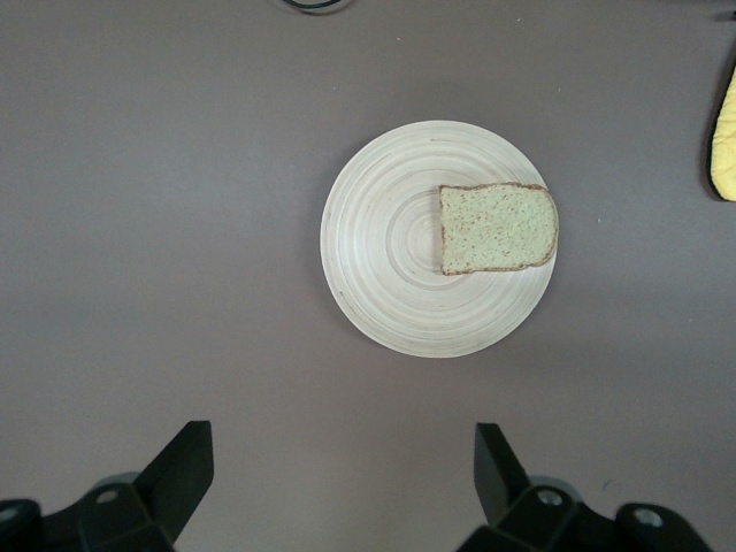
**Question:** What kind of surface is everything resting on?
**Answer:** Everything is resting on a plain, smooth grey surface, like a tabletop.

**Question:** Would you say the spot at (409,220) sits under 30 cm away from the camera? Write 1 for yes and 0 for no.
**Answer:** 0

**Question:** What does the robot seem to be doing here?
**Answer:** It seems to be picking up or placing a slice of bread on a round plate.

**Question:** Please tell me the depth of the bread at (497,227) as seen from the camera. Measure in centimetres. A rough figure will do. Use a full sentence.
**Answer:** From where the picture was taken, the bread at (497,227) is about 56 cm away.

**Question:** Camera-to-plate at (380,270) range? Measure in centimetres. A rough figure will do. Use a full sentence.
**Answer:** Relative to the camera, the plate at (380,270) sits at a depth of 60 cm.

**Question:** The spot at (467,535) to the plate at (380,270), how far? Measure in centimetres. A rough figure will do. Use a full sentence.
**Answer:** The real-world distance between the spot at (467,535) and the plate at (380,270) is approximately 42 cm.

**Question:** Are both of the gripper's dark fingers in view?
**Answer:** Yes, both are.

